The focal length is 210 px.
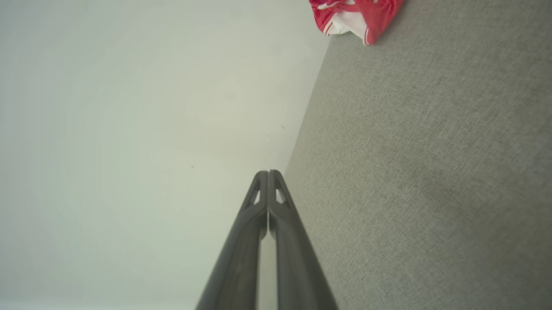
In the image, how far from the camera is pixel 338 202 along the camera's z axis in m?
0.254

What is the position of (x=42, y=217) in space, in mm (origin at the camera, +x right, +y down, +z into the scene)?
(-650, 130, 548)

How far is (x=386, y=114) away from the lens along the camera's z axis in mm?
202

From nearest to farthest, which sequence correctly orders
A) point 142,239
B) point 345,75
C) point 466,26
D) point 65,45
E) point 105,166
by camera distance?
point 466,26 → point 345,75 → point 65,45 → point 105,166 → point 142,239

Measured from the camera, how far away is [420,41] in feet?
0.574

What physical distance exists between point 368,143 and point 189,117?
451 mm

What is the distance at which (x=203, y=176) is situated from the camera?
1.981 feet

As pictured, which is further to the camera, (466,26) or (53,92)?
(53,92)

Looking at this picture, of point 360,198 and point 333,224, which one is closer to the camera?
point 360,198

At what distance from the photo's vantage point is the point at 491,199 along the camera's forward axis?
114 mm

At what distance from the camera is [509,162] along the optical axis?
10.8cm

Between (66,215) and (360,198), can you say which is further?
(66,215)

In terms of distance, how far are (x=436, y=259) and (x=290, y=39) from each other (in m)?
0.530

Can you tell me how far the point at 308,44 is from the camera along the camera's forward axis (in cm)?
51.0

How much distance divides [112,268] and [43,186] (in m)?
0.322

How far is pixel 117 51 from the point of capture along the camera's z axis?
1.418 feet

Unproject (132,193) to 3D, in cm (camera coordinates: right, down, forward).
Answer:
(-40.0, 6.3, 57.4)

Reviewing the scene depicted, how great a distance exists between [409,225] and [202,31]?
0.540m

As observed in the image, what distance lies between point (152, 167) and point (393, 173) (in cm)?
57.1

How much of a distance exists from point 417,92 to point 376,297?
17.7cm

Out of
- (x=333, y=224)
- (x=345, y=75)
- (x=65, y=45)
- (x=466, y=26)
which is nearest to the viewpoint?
(x=466, y=26)

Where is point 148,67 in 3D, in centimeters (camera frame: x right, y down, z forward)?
(-28.4, -22.8, 45.6)

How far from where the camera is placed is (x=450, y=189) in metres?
0.136
